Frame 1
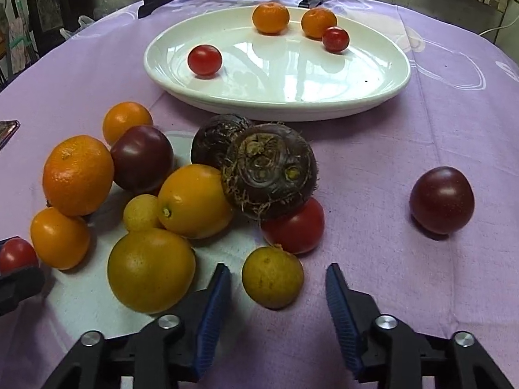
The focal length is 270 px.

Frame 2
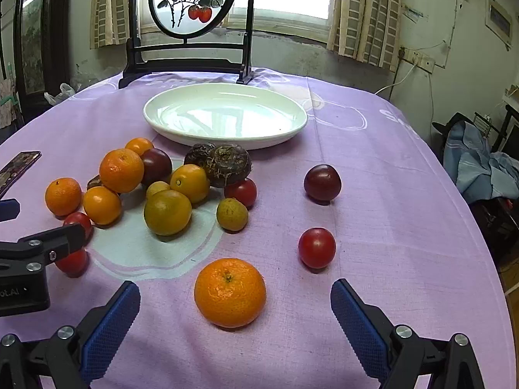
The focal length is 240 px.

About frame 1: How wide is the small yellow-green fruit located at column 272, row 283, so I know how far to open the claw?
2.8 cm or so.
